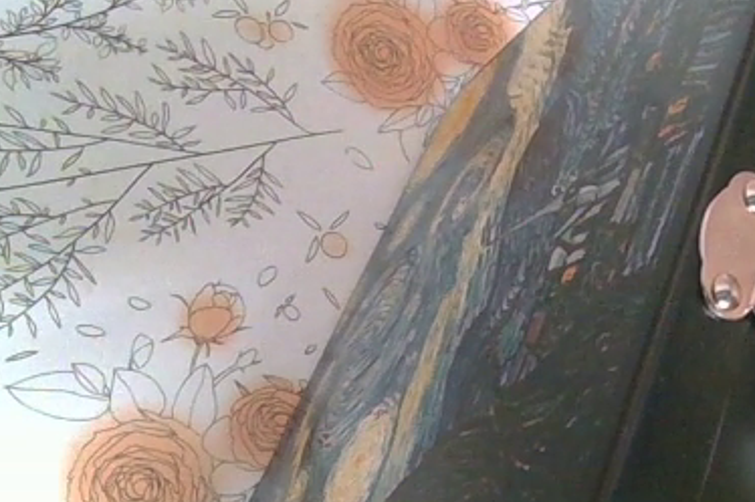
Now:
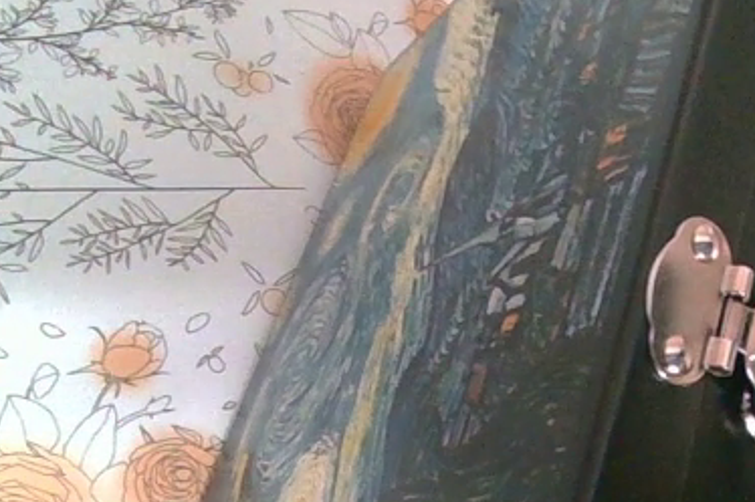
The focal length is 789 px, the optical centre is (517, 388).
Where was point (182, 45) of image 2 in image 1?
[201, 7]
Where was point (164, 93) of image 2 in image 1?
[194, 58]
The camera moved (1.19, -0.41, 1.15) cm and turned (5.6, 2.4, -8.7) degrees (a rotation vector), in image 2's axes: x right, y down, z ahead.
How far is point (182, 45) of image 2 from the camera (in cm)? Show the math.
Match in image 1: (201, 7)
Lens distortion: small
Corrected for the turn = (201, 7) rotated by (-5.6, -2.4, 8.7) degrees = (231, 49)
Shift in x = 231 − 182 = 49 px
Pixels from centre = 231 − 517 = -286 px
Depth = (focal length × move right − pixels from centre × move ahead) ÷ shift = (789 × 1.19 − (-286) × 1.15) ÷ 49 = (938.91 − (-328.9)) ÷ 49 = 1267.81 ÷ 49 = 25.9 cm
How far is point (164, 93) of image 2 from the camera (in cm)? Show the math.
Match in image 1: (194, 58)
Lens distortion: small
Corrected for the turn = (194, 58) rotated by (-5.6, -2.4, 8.7) degrees = (215, 95)
Shift in x = 215 − 164 = 51 px
Pixels from centre = 215 − 517 = -302 px
Depth = (focal length × move right − pixels from centre × move ahead) ÷ shift = (789 × 1.19 − (-302) × 1.15) ÷ 51 = (938.91 − (-347.3)) ÷ 51 = 1286.21 ÷ 51 = 25.2 cm
